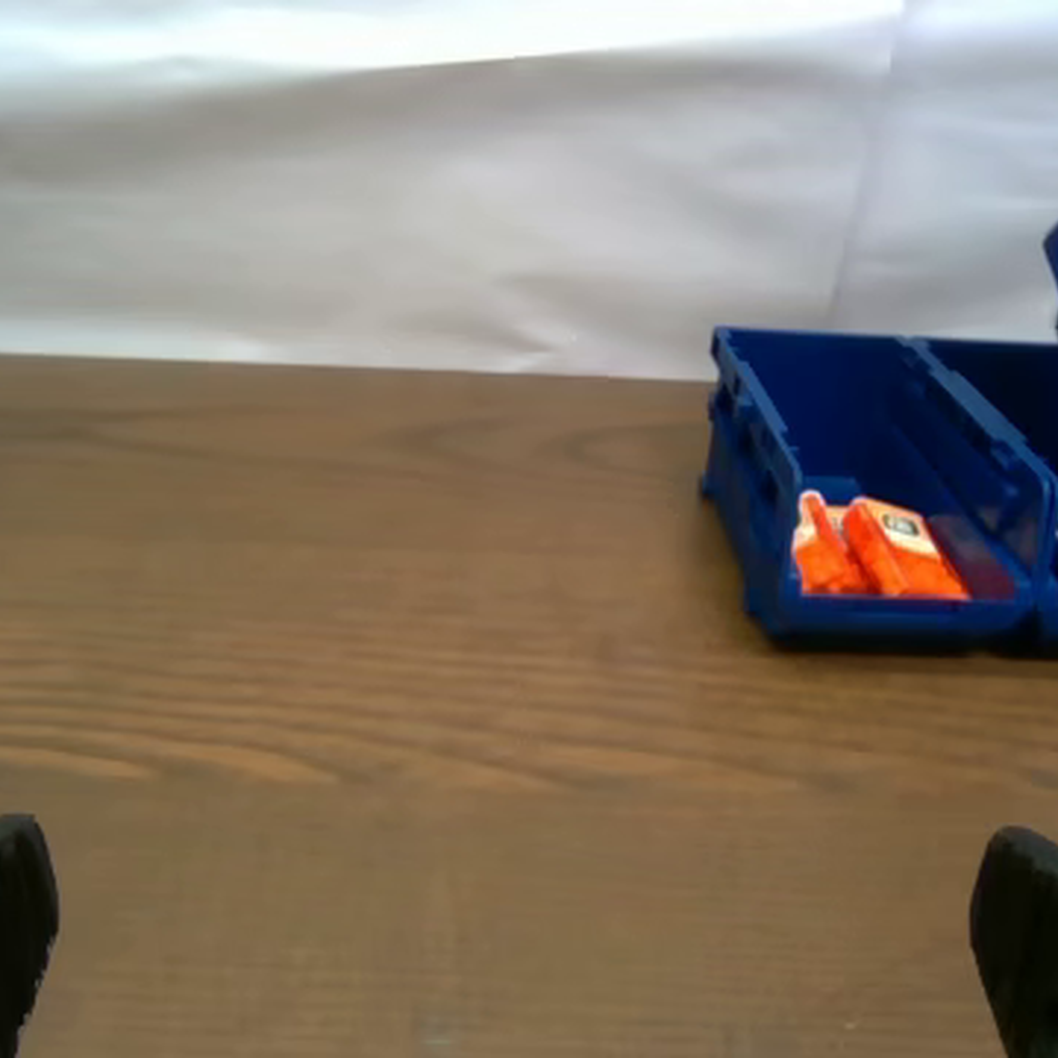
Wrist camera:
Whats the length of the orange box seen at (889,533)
4.9 centimeters
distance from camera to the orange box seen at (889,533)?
39.0 centimeters
